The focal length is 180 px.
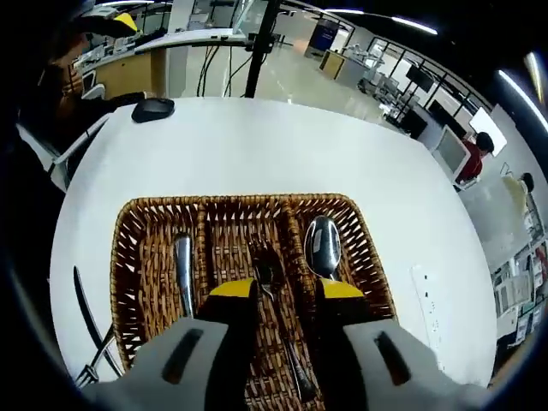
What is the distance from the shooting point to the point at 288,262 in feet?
0.591

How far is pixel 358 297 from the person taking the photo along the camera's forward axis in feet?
0.286

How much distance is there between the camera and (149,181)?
19.9 cm

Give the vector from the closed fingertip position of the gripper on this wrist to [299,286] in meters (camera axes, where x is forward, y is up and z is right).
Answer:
(0.030, -0.027, 0.003)

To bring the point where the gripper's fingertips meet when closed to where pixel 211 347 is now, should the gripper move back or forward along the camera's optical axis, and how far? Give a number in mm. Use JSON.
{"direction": "back", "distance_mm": 81}

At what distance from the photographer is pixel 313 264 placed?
17.8 cm

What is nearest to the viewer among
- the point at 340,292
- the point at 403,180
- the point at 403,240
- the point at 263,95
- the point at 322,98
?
the point at 340,292

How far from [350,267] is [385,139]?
1.557 feet

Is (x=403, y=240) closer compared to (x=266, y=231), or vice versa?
(x=266, y=231)

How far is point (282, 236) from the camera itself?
0.193 metres

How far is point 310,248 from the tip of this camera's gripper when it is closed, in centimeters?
5.7

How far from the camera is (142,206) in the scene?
0.437 feet

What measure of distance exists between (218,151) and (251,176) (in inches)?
2.82

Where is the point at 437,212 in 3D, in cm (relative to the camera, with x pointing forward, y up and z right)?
(36.8, -3.6, 42.6)

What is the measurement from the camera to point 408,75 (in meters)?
2.533

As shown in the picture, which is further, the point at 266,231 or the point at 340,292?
the point at 266,231

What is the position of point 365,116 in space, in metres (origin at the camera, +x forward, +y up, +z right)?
(3.092, 1.677, 1.616)

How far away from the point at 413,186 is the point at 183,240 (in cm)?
50.4

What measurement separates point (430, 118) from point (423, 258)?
4572 mm

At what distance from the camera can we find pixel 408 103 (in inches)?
134.44

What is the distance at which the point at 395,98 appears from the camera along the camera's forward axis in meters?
4.142

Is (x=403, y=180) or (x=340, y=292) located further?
(x=403, y=180)

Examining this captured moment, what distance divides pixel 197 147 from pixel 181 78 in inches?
87.49

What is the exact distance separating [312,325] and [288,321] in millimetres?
23

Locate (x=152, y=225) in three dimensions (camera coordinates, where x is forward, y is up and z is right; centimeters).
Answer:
(16.3, -2.9, -14.7)

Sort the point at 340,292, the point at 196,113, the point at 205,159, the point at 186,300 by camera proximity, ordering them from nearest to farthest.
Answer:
the point at 340,292 → the point at 186,300 → the point at 205,159 → the point at 196,113

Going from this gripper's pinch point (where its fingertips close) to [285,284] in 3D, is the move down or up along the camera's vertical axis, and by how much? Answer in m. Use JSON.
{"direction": "down", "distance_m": 0.032}
